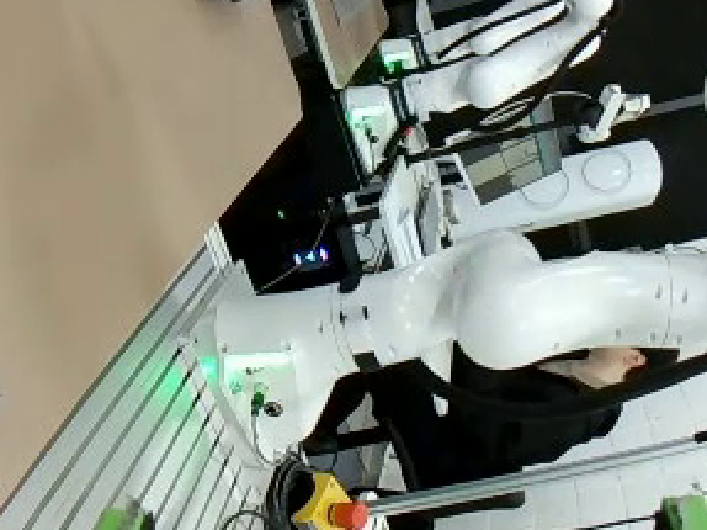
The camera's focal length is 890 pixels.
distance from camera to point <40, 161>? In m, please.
About 0.51m.
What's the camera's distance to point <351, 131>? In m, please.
About 2.02m.
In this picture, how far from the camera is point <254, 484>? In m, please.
About 1.05m.
